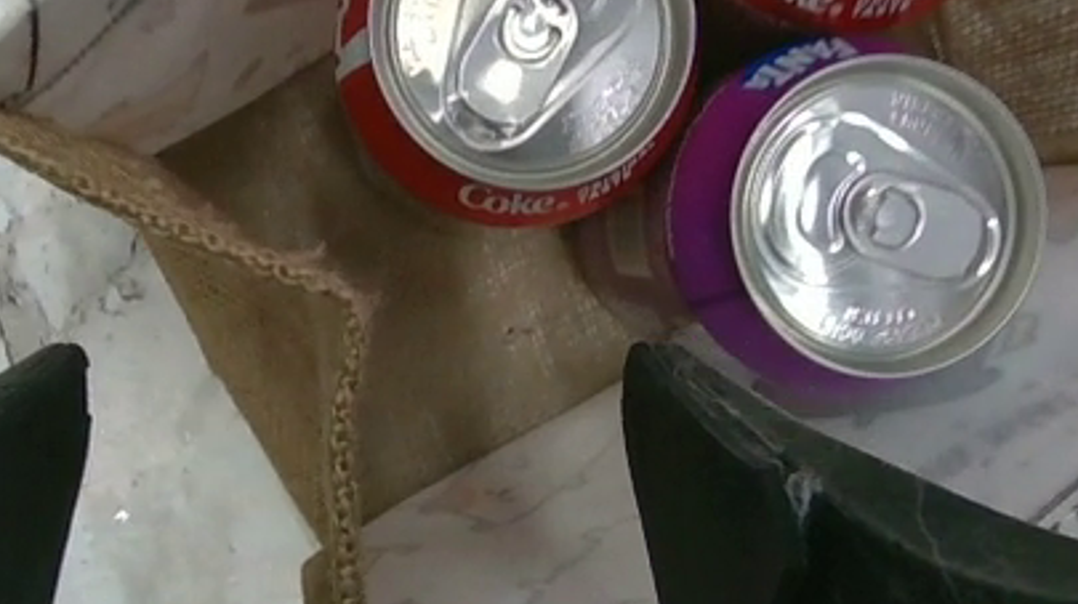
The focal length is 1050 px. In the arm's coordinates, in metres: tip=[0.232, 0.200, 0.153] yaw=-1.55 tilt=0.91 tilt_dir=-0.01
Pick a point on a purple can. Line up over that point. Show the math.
Purple can: pixel (877, 216)
Going straight down, the gripper lands at: (356, 362)
Offset right in the picture ≈ 0.087 m
Offset up in the picture ≈ 0.021 m
Picture right, in the arm's axes = (cos(yaw), sin(yaw)) = (cos(-1.55), sin(-1.55)) = (0.021, -1.000)
Picture up, in the arm's axes = (-sin(yaw), cos(yaw)) = (1.000, 0.021)
Move = offset right × picture right + offset up × picture up = 0.087 × (0.021, -1.000) + 0.021 × (1.000, 0.021) = (0.023, -0.087) m
New position = tip + move = (0.232, 0.200) + (0.023, -0.087) = (0.255, 0.113) m
Length of the move = √(0.023² + (-0.087)²) = 0.090 m
Already lined up (within 0.02 m)? 0.090 ≥ 0.02, so no
